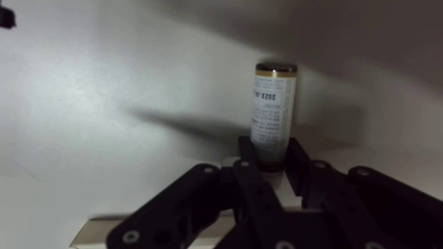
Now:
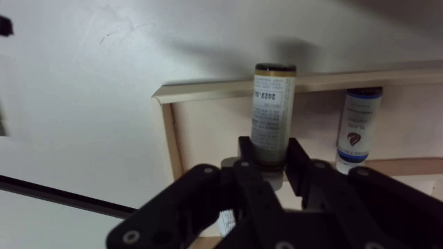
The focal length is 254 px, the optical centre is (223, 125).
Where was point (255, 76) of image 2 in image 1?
moved
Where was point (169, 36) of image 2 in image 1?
hidden
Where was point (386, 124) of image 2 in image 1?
out of view
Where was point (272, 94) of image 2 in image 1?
moved
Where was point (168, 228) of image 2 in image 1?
on the gripper
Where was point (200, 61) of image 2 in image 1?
hidden
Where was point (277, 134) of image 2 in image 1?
moved
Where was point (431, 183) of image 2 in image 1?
out of view
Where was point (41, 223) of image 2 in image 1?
out of view
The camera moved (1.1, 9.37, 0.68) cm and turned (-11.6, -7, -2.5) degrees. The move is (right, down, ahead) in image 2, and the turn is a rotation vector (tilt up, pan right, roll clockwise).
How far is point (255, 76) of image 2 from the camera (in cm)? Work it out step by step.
Match in image 1: it moved, so can't triangulate
Depth by eye ≈ 14.8 cm
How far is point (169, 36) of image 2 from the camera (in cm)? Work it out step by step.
Match in image 1: hidden, so can't triangulate
Depth by eye ≈ 19.2 cm
